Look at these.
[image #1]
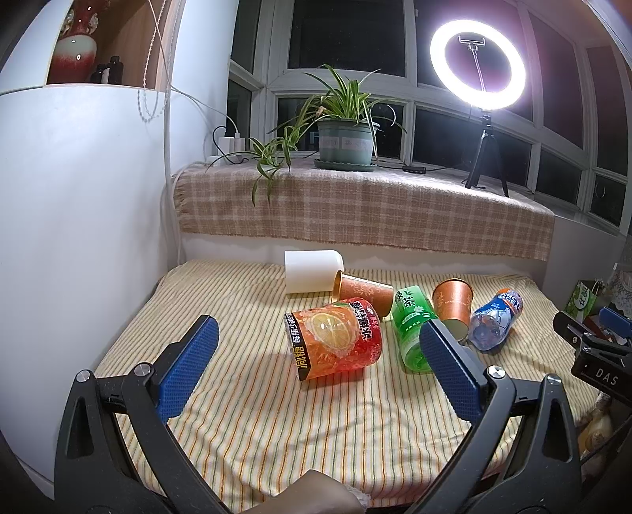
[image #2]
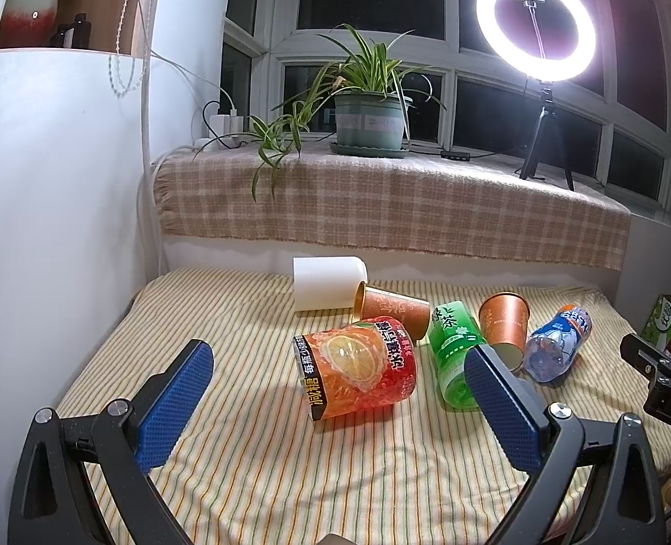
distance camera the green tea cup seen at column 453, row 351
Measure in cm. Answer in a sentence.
It's about 27.2 cm away.
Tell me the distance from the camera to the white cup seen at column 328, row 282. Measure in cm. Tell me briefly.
About 38.9 cm from the camera.
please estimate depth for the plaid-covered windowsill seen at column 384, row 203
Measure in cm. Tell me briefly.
About 44.4 cm from the camera.
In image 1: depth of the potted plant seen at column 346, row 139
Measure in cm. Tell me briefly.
48.9 cm, roughly.
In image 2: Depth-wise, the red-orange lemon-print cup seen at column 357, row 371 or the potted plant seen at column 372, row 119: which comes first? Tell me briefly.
Looks like the red-orange lemon-print cup.
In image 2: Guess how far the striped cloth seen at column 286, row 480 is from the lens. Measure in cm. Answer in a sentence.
I'd estimate 20.0 cm.
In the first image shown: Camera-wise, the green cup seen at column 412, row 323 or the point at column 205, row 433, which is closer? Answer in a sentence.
Pretty sure it's the point at column 205, row 433.
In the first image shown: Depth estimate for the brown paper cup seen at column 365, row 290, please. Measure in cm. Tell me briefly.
Depth: 33.7 cm.
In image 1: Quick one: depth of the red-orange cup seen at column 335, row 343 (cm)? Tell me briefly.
Maybe 22.9 cm.
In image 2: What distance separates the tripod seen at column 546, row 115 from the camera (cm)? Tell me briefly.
Around 42.0 cm.
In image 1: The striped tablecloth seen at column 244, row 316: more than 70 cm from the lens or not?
No
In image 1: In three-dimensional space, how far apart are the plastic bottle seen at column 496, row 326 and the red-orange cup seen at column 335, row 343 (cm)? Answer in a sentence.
The distance is about 23.0 cm.
